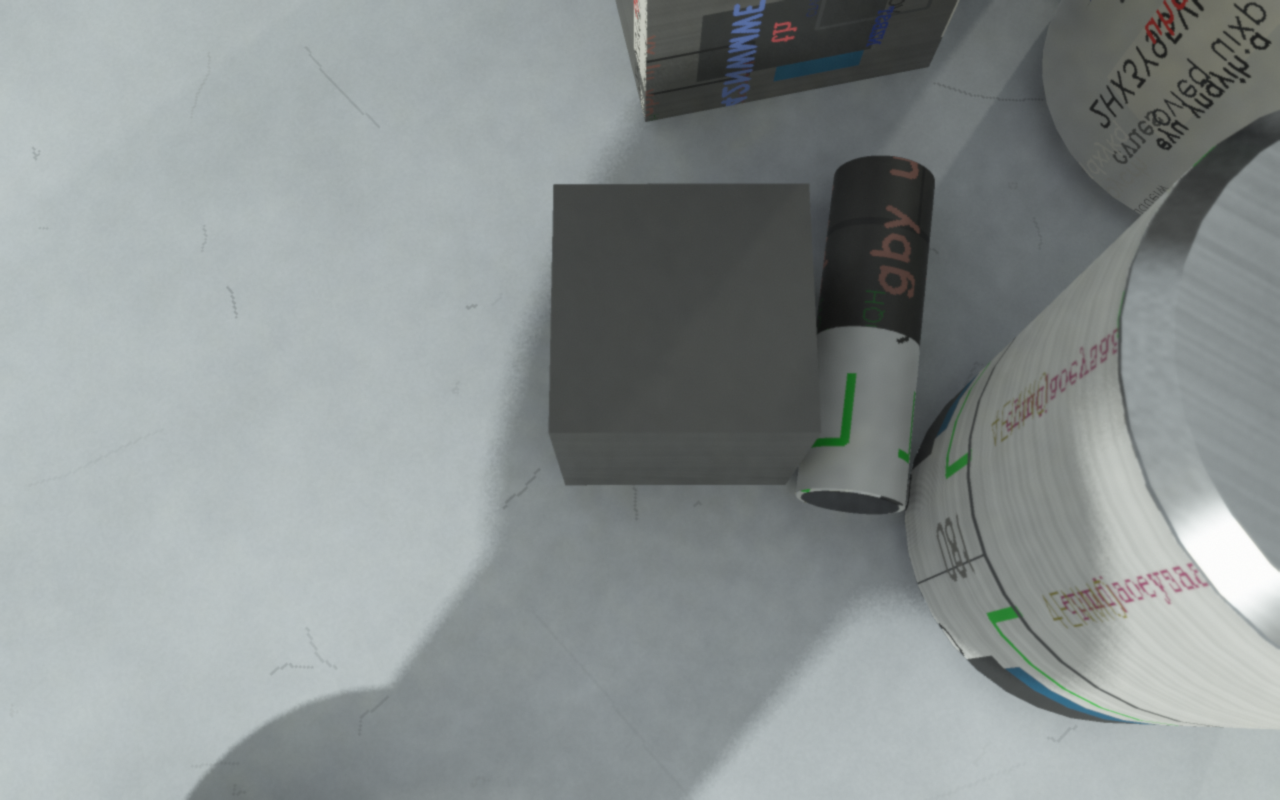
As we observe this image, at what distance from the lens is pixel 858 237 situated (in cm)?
21.9

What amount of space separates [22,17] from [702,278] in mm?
179

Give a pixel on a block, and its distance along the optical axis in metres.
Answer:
[682,333], 0.187 metres

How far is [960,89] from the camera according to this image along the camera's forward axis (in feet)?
0.82

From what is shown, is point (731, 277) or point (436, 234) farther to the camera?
point (436, 234)

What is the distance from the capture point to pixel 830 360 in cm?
21.5

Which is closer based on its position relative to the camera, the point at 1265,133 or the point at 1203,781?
the point at 1265,133

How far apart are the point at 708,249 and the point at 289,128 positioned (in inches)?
4.40

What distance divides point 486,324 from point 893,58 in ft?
0.35

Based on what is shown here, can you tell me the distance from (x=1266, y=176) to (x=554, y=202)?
110 millimetres

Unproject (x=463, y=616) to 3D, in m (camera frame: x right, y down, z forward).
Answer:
(-0.035, 0.043, 0.219)

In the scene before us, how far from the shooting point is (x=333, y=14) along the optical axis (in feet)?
0.84

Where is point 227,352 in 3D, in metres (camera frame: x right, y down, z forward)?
(-0.087, -0.010, 0.233)

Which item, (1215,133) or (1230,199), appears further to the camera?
(1215,133)

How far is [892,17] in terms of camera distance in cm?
22.8

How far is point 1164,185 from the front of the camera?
0.734 ft

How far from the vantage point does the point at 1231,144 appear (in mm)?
128

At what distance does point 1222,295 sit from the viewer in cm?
12.0
